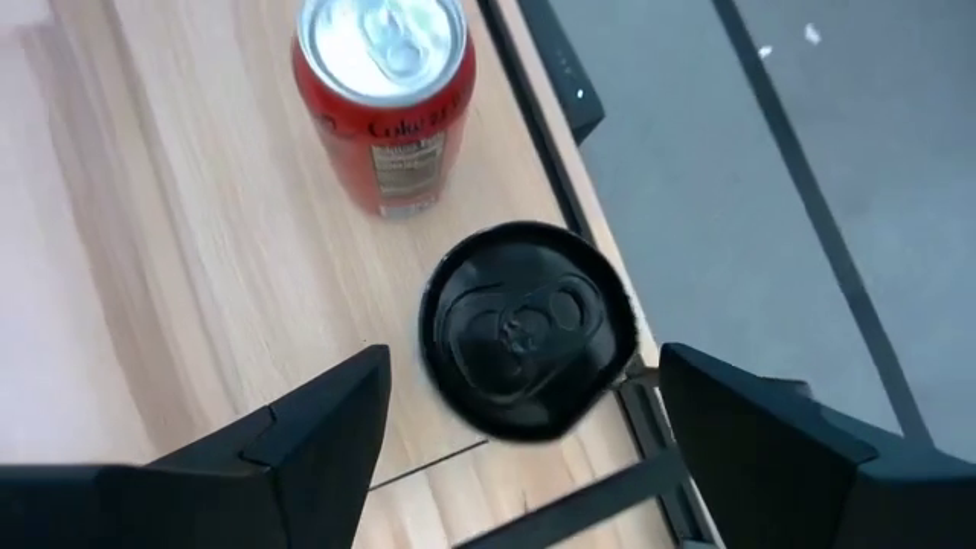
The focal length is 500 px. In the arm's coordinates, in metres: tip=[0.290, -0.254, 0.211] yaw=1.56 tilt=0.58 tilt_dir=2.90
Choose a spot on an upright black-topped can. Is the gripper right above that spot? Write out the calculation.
Upright black-topped can: at (525, 330)
Spot straight below the gripper: (520, 363)
Offset right in the picture ≈ 0.001 m
Offset up in the picture ≈ 0.008 m
Picture right, in the arm's axes = (cos(yaw), sin(yaw)) = (cos(1.56), sin(1.56)) = (0.011, 1.000)
Picture up, in the arm's axes = (-sin(yaw), cos(yaw)) = (-1.000, 0.011)
Move = offset right × picture right + offset up × picture up = 0.001 × (0.011, 1.000) + 0.008 × (-1.000, 0.011) = (-0.008, 0.001) m
New position = tip + move = (0.290, -0.254) + (-0.008, 0.001) = (0.282, -0.253) m
Length of the move = √((-0.008)² + 0.001²) = 0.008 m
Lined up (within 0.02 m)? 0.008 < 0.02, so yes
